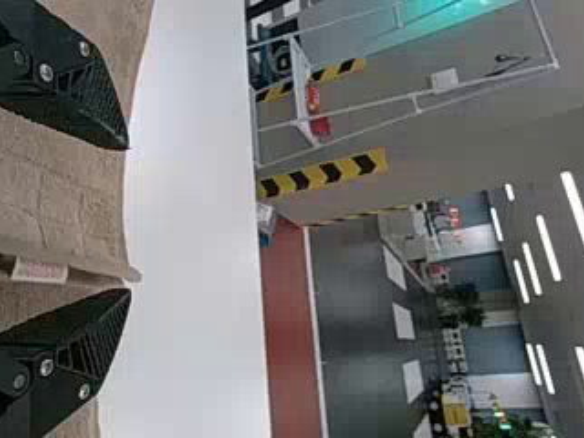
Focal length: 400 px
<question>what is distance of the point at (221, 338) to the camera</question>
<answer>around 0.40m</answer>
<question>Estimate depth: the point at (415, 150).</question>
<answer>around 2.06m</answer>
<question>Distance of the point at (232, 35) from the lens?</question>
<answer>around 0.57m</answer>
